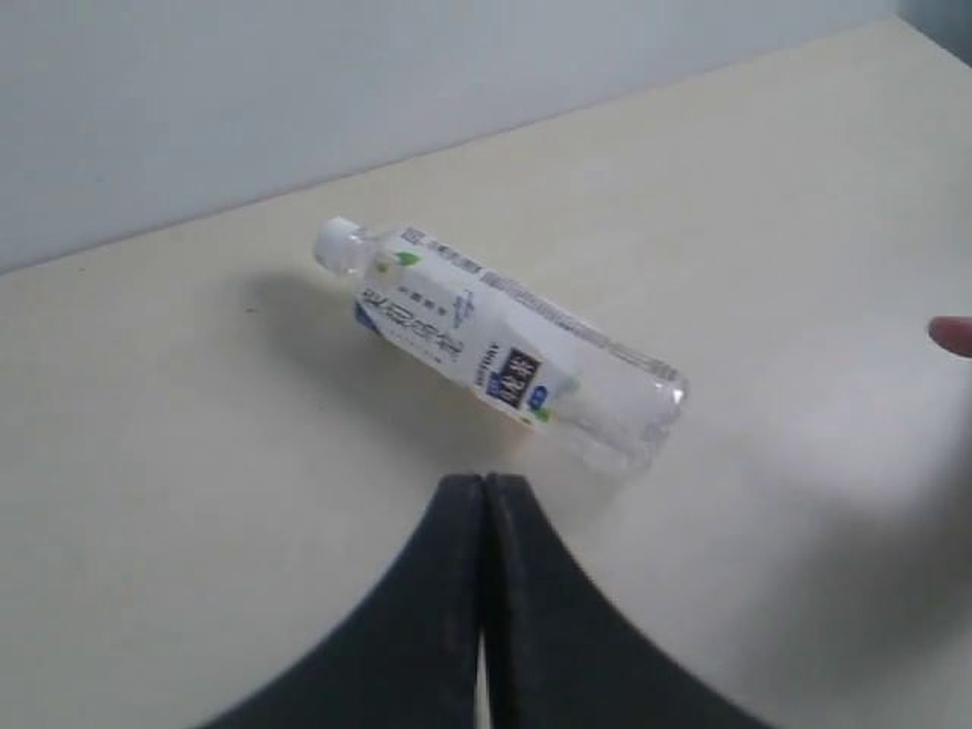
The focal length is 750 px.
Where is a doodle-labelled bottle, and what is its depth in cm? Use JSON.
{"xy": [527, 357], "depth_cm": 36.1}
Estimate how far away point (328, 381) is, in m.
0.401
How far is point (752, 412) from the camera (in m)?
0.438
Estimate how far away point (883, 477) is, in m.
0.426
